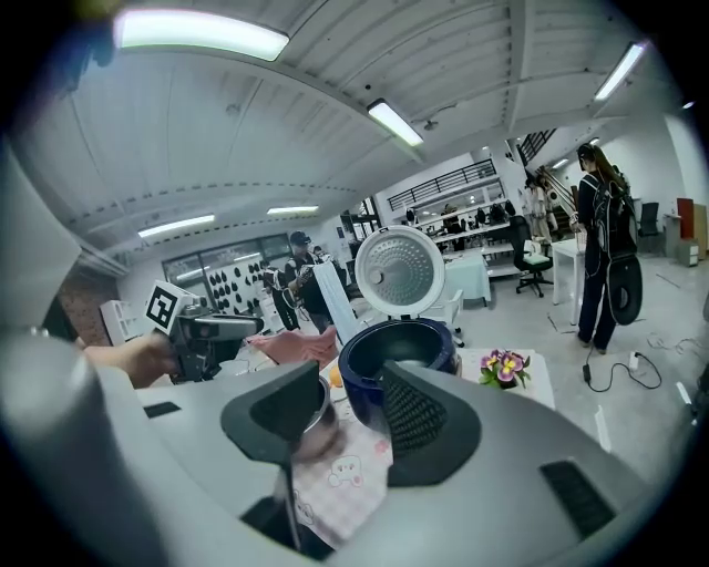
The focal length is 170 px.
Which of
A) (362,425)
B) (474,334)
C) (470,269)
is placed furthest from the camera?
(470,269)

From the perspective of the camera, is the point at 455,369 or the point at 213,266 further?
the point at 213,266

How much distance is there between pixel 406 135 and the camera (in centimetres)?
169.2

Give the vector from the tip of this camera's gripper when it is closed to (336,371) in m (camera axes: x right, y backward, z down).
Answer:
(-0.056, -0.464, 0.284)

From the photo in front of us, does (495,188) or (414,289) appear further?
(495,188)

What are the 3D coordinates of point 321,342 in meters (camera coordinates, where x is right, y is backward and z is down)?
(-0.284, -1.447, 0.567)

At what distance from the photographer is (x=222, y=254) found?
3.54 m

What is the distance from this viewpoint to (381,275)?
19.81 inches

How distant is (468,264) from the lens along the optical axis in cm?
200.4

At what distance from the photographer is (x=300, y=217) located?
503.3 cm

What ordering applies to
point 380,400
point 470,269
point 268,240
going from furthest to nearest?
1. point 268,240
2. point 470,269
3. point 380,400

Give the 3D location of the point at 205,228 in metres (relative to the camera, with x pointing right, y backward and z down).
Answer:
(-3.365, -2.988, -1.178)

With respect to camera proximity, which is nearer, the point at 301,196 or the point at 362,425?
the point at 362,425

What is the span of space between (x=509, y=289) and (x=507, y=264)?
74.2 cm

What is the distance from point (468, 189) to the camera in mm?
2596

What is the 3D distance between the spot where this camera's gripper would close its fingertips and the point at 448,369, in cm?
27.4

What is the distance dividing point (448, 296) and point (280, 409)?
157.8 centimetres

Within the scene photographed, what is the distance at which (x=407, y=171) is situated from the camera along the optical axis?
3.38 m

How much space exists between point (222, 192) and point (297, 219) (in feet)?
9.71

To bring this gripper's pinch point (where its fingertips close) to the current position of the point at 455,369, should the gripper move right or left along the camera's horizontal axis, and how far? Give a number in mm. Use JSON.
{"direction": "right", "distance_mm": 217}

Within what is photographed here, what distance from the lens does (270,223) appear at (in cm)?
440.7

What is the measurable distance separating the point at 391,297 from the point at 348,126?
2436 millimetres

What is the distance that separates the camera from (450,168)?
11.564 feet

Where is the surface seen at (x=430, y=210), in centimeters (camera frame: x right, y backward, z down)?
(171.3, -336.5, -154.1)

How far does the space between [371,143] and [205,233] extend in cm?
408.3

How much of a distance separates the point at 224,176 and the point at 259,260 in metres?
2.74

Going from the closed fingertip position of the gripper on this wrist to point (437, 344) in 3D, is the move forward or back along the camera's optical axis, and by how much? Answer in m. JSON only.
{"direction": "forward", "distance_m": 0.257}
